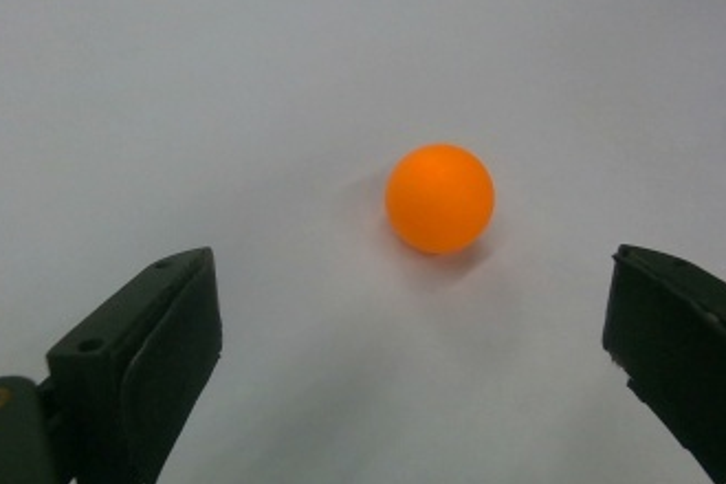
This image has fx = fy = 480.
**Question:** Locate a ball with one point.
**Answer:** [438, 199]

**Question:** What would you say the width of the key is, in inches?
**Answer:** no key in this image

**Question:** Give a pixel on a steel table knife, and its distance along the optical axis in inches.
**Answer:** no steel table knife in view

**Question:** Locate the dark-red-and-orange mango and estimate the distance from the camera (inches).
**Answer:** no dark-red-and-orange mango visible

